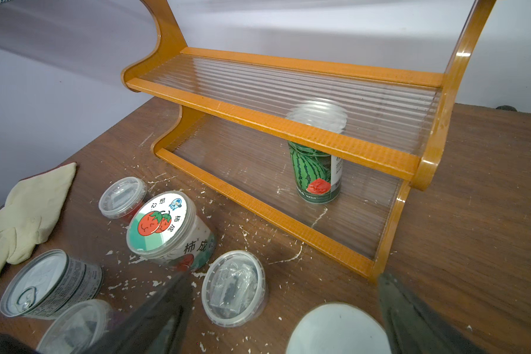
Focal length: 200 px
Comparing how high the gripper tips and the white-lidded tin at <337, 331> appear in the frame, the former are higher.
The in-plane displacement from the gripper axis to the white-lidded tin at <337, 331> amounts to 0.041m right and 0.077m down.
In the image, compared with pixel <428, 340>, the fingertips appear higher.
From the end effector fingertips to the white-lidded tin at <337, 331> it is 0.089m.
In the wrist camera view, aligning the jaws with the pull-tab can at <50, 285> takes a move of 0.294m left and 0.143m down.
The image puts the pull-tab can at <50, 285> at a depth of 0.250m.
